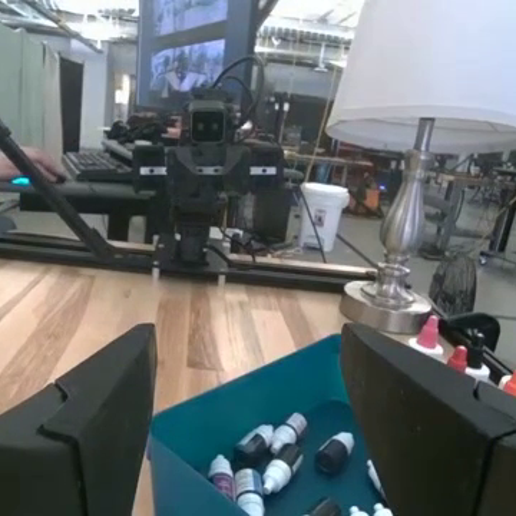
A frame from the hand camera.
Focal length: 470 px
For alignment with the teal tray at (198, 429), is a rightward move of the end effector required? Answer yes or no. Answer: No
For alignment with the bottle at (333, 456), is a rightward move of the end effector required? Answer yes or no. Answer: Yes
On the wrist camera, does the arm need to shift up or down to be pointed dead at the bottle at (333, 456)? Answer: down
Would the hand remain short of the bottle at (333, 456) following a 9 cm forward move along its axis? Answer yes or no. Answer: Yes
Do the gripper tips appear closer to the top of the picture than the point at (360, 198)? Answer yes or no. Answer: No
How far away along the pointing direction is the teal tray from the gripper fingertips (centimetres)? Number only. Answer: 17.0
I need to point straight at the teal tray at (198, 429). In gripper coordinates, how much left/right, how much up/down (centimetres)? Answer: 1.5 to the left, 17.1 down
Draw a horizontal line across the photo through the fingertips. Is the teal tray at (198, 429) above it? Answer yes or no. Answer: No
